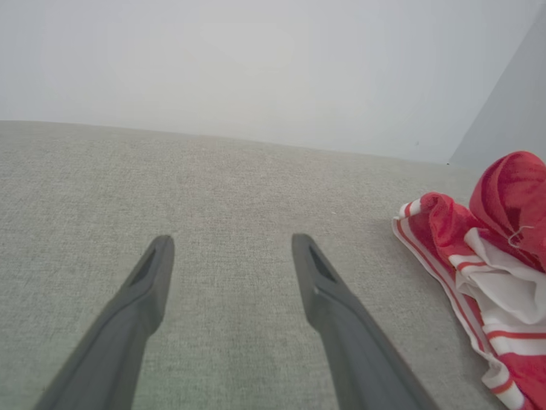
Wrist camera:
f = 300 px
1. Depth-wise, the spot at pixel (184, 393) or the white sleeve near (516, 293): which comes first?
the spot at pixel (184, 393)
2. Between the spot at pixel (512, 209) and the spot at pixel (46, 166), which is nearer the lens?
the spot at pixel (512, 209)
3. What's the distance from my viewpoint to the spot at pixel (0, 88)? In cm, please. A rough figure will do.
around 46 cm
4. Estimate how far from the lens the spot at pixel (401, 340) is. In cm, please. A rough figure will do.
around 18 cm
